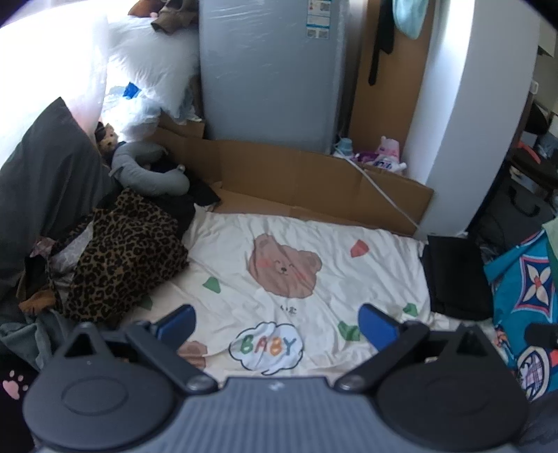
Q1. For the log: distance between the crumpled leopard-print garment near (122, 258) and the surface at (120, 136)?
(A) 98.6 centimeters (B) 25.0 centimeters (C) 49.6 centimeters
A1. (C) 49.6 centimeters

Q2. distance from the surface at (329, 143) to the wrapped grey appliance near (269, 73)?
(A) 59.1 centimeters (B) 7.4 centimeters (C) 29.5 centimeters (D) 14.8 centimeters
A2. (C) 29.5 centimeters

Q3. the camera and the surface at (329, 143) less than 60 centimeters apart?
(A) No (B) Yes
A3. (A) No

